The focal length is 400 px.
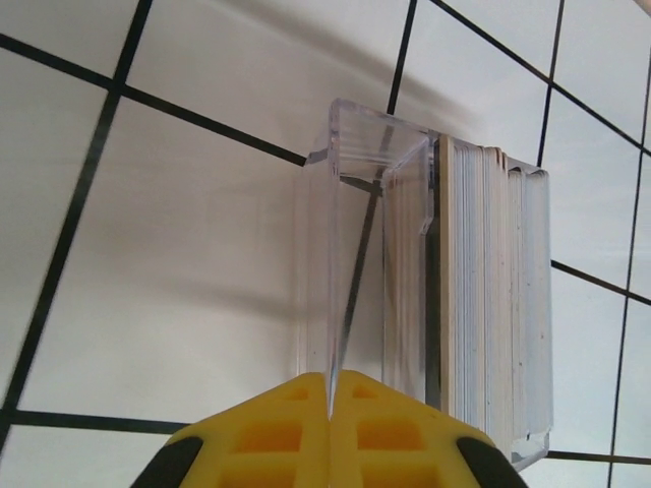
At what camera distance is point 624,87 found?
0.856 ft

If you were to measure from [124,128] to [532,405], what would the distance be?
160 millimetres

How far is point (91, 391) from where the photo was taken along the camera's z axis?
4.66 inches

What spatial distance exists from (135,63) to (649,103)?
323mm

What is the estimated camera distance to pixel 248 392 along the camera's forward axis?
14.0 cm

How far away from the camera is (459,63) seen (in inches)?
7.61

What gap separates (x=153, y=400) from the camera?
0.413 ft

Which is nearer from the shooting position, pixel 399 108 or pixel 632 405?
pixel 399 108

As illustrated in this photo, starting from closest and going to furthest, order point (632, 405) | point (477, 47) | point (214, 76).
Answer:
point (214, 76), point (477, 47), point (632, 405)

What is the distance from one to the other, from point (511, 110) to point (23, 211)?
0.709 feet

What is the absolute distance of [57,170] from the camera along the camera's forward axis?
4.60 inches

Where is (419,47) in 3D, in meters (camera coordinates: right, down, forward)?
(0.044, -0.091, 0.182)

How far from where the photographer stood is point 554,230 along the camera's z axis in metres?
0.222

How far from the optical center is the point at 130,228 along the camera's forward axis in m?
0.125

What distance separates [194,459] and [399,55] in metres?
0.173

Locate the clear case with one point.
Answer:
(356, 255)

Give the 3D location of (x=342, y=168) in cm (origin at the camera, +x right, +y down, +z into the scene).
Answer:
(0.7, -3.0, 15.7)

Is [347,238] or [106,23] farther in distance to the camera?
[347,238]
